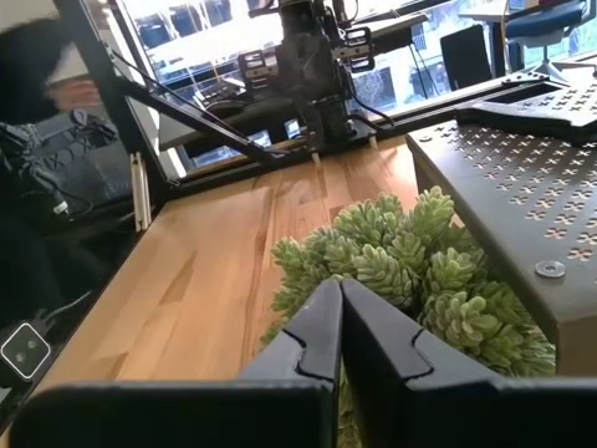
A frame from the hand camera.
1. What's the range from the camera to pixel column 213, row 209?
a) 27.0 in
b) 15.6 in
a
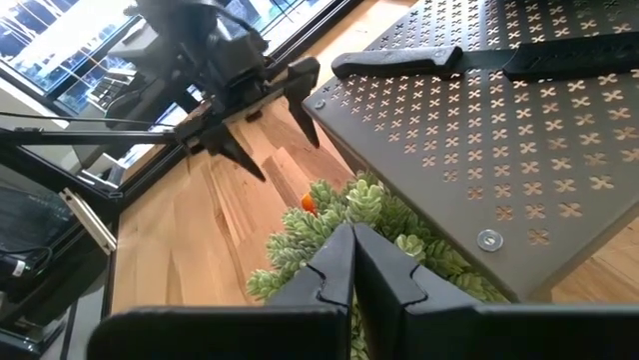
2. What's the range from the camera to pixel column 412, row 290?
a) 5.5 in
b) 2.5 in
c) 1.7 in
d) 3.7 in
b
